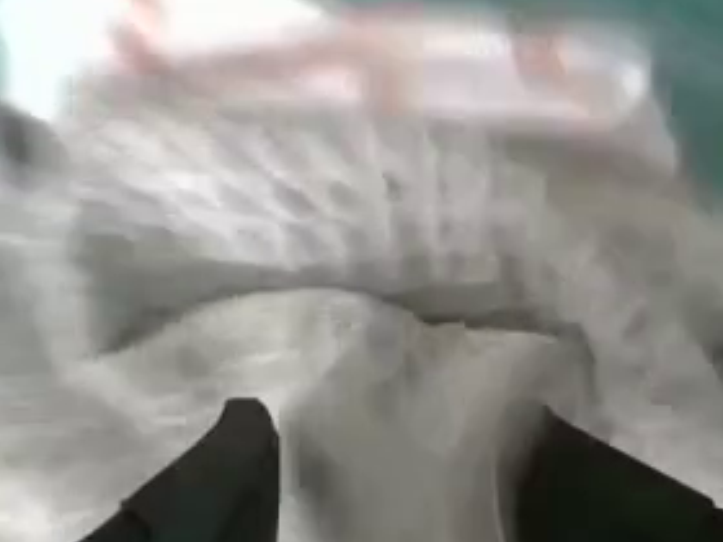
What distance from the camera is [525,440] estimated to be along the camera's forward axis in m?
0.097

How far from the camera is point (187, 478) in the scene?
8.0 cm

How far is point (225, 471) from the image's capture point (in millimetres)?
82

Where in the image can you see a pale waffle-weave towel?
(352,238)

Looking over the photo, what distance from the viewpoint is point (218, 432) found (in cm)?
9.3
